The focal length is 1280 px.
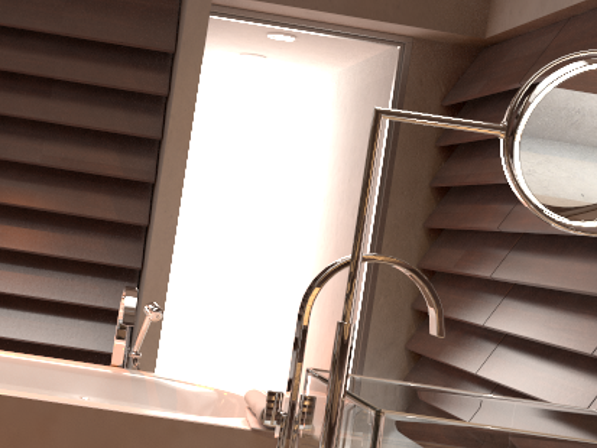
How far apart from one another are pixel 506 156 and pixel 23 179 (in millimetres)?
4357

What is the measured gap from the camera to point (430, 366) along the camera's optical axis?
19.3ft

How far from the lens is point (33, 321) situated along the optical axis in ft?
17.8

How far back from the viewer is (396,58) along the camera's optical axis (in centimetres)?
607

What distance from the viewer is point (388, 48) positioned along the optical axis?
6.06 m

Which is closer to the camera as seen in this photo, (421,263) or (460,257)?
(460,257)

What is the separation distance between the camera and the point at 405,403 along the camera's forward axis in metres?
1.64

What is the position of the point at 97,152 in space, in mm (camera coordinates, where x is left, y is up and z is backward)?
(866, 309, -5486)

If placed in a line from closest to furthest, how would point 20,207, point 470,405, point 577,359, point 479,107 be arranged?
point 470,405 → point 577,359 → point 20,207 → point 479,107

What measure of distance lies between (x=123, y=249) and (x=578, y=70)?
4341 millimetres

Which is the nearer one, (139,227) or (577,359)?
(577,359)

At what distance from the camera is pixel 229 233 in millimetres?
5921

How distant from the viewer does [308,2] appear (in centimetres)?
569

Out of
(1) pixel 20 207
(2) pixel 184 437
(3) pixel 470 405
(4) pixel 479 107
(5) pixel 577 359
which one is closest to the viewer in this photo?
(3) pixel 470 405

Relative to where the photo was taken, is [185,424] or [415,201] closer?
[185,424]

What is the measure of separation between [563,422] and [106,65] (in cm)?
409

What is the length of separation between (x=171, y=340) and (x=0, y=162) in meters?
1.15

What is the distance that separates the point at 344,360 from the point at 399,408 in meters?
0.36

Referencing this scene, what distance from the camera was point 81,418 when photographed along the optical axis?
10.0 ft

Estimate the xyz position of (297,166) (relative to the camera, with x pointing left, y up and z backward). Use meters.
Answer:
(0.01, 0.26, -5.98)

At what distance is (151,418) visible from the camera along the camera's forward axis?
3.09 metres

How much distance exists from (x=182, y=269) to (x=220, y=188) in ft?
1.35

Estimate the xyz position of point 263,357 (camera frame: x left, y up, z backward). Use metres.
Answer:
(0.16, -0.62, -5.96)
